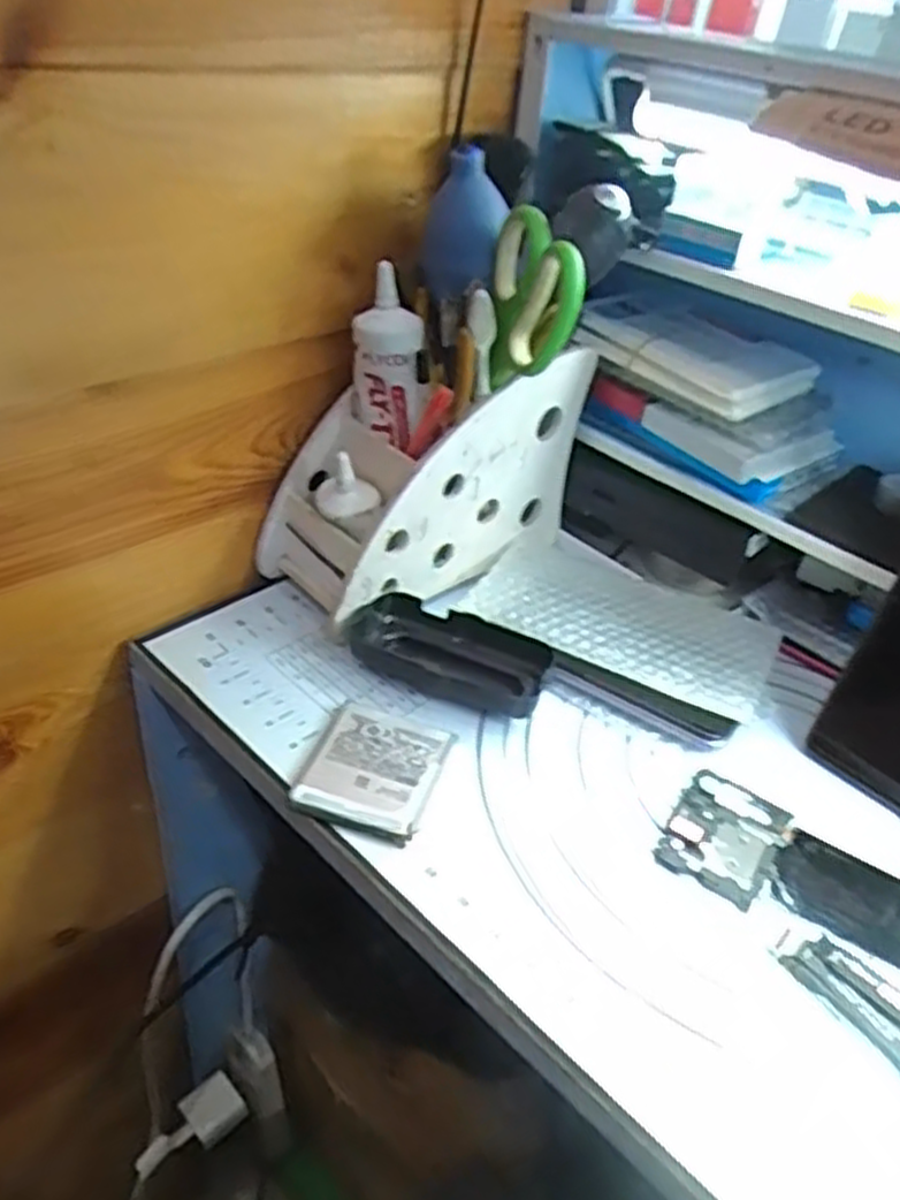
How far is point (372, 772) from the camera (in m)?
0.439
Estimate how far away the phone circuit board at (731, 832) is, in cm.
43.1
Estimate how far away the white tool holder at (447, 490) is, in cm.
54.0
